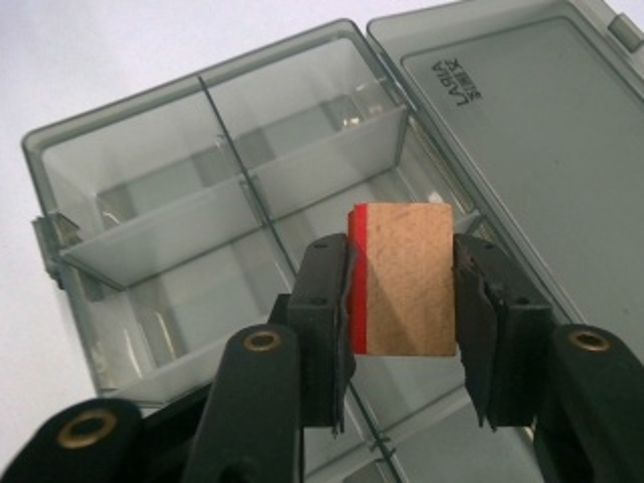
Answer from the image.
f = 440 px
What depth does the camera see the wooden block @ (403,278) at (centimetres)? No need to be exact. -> 8
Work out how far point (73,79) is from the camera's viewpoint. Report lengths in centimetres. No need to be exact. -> 22
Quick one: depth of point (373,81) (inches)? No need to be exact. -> 8
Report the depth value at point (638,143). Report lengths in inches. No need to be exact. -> 7
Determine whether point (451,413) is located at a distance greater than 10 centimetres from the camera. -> yes
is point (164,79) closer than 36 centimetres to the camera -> yes
